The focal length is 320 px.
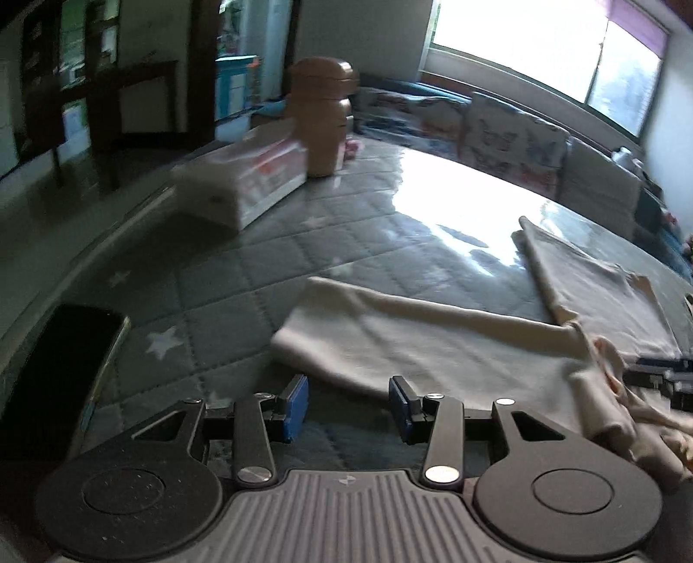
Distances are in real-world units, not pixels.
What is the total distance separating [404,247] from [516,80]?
8.278 feet

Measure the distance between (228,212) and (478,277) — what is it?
0.235m

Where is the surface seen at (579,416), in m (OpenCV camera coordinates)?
(0.165, 0.080, 0.176)

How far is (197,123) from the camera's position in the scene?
2047mm

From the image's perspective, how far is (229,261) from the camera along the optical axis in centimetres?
24.5

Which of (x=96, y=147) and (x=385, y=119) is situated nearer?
(x=385, y=119)

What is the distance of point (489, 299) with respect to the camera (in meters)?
0.263

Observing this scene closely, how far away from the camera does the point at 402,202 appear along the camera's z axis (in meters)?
0.366

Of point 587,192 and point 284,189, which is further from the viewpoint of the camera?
point 587,192

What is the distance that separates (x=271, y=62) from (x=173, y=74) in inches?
68.07

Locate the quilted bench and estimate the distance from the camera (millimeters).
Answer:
(243, 277), 234 millimeters

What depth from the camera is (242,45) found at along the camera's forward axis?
280.9cm

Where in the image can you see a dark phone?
(56, 373)

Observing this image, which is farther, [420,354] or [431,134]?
[431,134]

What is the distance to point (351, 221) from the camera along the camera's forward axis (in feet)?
1.032

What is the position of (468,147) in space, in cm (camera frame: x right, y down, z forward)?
(64.5, -84.5, 150.1)

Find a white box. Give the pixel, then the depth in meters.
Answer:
[243, 182], 0.245 meters

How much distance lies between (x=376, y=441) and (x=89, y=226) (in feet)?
6.593

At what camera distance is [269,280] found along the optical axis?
23.7 centimetres

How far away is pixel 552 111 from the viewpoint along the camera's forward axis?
1.800 metres
